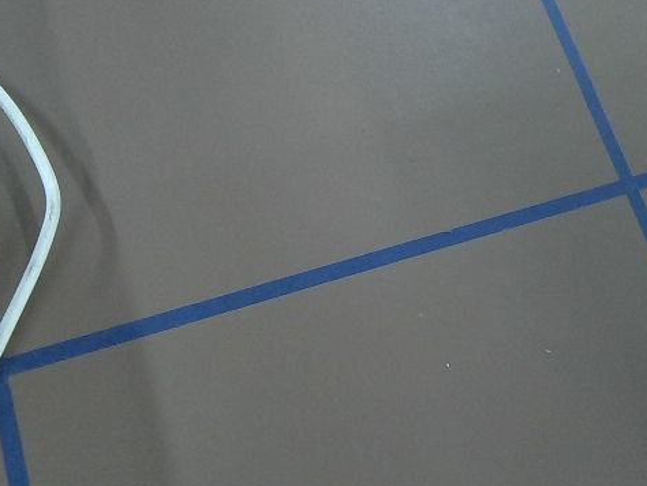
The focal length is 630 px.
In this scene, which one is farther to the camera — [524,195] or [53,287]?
[524,195]

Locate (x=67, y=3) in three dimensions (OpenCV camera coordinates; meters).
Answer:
(-0.163, -0.153, 0.401)

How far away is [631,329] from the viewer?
1.318 feet

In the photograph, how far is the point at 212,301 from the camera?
0.372m

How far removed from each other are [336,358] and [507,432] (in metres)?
0.110

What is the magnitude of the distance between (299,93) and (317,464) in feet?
0.744

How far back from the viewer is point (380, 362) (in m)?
0.377

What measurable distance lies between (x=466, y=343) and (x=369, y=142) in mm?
140

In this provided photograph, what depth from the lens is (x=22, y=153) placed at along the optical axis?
37.7 centimetres

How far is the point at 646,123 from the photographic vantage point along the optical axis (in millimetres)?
436

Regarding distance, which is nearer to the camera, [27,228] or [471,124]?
[27,228]

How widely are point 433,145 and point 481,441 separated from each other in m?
0.185

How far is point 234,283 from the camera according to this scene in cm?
37.6

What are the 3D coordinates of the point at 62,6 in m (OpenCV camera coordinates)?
(-0.166, -0.151, 0.400)

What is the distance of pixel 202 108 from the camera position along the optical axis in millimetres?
397

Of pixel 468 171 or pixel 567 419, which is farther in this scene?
pixel 468 171

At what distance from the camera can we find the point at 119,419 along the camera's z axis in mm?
352

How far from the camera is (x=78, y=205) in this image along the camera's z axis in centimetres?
37.4

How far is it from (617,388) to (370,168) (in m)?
0.205

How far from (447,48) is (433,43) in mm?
10

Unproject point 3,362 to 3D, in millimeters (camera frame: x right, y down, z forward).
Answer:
(-175, 65, 350)
